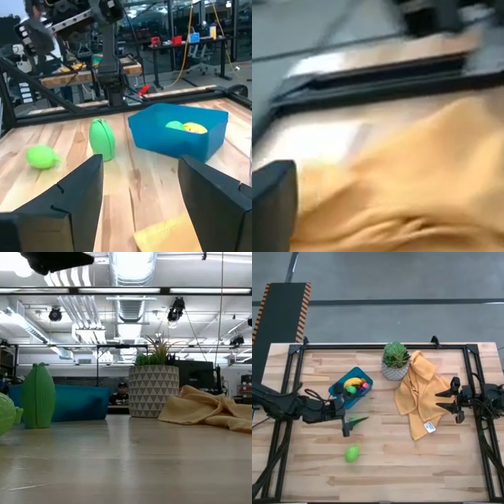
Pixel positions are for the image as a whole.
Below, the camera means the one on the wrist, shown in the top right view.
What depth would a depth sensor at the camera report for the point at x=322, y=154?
About 639 mm

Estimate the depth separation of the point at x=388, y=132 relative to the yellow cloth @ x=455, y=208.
About 208 mm

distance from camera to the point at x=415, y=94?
About 681 mm

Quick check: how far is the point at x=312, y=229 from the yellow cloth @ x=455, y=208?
About 130 mm

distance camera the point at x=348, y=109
About 710 mm

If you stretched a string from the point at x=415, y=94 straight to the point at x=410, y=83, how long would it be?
About 16 mm

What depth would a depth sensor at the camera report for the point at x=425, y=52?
About 765 mm

